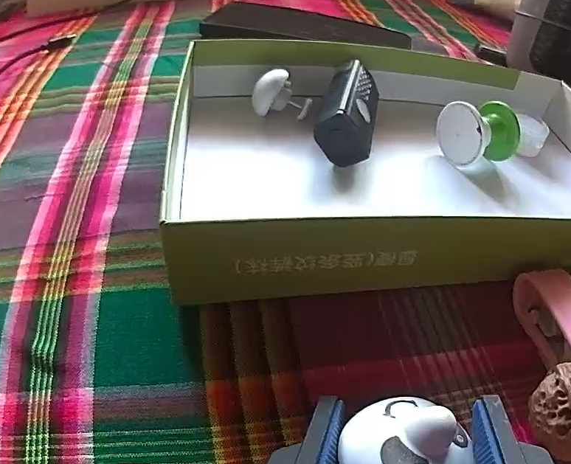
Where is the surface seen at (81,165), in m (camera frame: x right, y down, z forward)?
(-0.100, -0.034, 0.203)

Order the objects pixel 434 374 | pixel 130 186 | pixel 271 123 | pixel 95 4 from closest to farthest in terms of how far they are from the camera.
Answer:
1. pixel 434 374
2. pixel 130 186
3. pixel 271 123
4. pixel 95 4

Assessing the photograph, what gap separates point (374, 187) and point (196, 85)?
0.118 m

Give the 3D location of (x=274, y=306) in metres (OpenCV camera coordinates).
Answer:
(-0.004, 0.025, 0.153)

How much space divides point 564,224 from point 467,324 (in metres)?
0.053

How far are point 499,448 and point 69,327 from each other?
0.443 ft

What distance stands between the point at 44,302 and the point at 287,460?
11.0 cm

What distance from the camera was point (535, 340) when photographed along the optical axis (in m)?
0.144

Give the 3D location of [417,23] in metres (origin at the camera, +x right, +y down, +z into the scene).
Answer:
(0.121, -0.219, 0.421)

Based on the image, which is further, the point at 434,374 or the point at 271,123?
the point at 271,123

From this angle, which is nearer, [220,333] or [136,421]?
[136,421]

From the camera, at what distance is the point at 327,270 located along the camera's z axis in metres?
0.143

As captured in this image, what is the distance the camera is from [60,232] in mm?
173

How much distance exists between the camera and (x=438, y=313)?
0.154 m

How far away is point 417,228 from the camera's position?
13.5 centimetres

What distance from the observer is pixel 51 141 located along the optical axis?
0.218 meters

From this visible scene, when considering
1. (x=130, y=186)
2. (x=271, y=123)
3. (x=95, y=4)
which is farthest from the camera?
(x=95, y=4)

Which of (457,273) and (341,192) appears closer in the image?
(457,273)

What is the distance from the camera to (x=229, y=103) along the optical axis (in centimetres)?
24.4

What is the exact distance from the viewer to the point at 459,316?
154 mm

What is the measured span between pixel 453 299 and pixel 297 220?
73 millimetres

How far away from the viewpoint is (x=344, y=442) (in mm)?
102

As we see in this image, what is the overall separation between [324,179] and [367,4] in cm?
33.7
